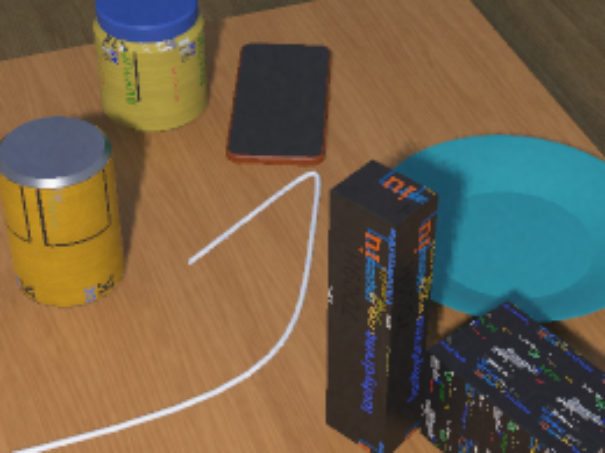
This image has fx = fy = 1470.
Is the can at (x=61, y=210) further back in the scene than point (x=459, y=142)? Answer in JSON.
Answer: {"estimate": false}
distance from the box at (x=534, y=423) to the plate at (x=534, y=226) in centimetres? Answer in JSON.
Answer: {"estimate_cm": 26.6}
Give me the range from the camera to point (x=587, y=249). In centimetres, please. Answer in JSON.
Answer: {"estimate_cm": 102.8}
